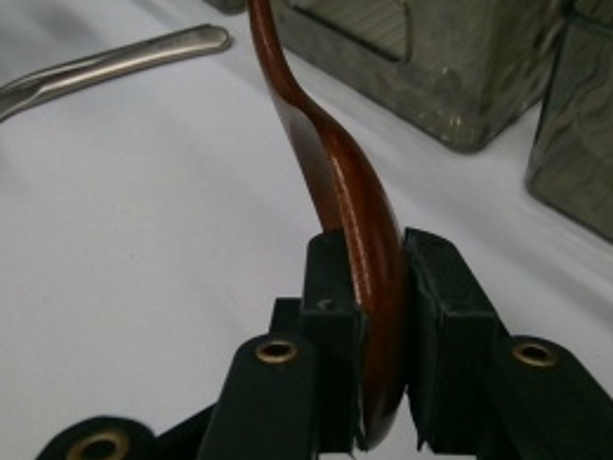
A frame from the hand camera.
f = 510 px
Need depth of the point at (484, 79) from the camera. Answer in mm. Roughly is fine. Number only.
189
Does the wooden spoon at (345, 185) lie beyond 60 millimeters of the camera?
Yes.
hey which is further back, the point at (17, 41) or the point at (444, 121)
point at (17, 41)
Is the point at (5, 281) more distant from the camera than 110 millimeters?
Yes.
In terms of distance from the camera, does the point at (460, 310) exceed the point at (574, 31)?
No.
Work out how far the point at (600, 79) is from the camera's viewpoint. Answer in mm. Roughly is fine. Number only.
150
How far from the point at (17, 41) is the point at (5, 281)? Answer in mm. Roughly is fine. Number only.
189
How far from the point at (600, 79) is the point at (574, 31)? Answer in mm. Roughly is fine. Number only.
16
